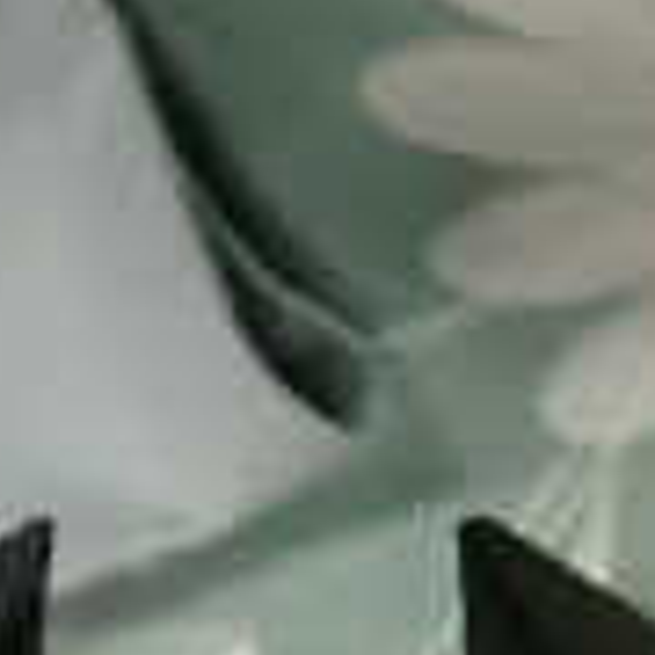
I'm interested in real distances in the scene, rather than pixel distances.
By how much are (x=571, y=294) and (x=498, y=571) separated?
3.4 centimetres

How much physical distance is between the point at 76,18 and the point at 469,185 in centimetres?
5.5

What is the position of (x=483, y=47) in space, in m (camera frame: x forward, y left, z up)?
(0.180, -0.017, 0.030)

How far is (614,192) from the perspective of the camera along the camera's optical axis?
0.183 meters

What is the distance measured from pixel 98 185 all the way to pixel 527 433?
65 mm

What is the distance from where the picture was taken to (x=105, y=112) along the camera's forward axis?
0.695ft

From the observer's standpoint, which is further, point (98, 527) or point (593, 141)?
point (98, 527)

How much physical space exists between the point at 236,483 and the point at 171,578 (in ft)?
0.087

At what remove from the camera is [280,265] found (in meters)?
0.213

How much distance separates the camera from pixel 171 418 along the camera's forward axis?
0.237 m

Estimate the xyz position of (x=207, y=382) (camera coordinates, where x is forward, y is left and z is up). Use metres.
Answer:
(0.230, 0.017, -0.008)

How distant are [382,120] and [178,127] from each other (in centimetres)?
3.0

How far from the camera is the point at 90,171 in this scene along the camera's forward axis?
0.218 m

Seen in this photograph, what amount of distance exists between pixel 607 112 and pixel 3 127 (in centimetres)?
8.6

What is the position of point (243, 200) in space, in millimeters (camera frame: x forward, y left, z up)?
(209, 11, 16)

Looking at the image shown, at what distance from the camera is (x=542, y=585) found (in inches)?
6.88

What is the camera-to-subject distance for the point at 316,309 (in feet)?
0.698

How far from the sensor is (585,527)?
0.211 meters

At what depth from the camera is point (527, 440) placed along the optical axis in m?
0.208
